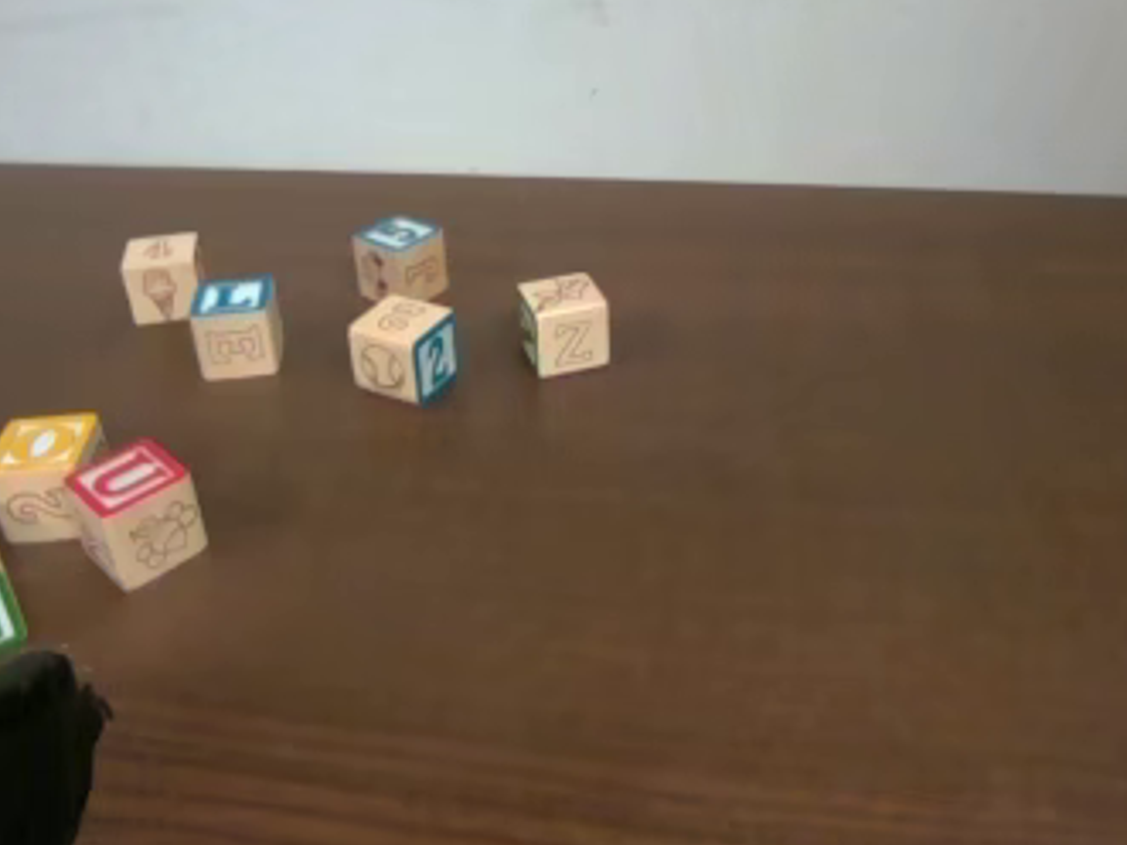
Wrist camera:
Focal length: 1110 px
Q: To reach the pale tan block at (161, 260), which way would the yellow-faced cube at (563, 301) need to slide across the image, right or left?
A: left
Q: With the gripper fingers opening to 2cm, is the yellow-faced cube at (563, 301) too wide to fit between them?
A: yes
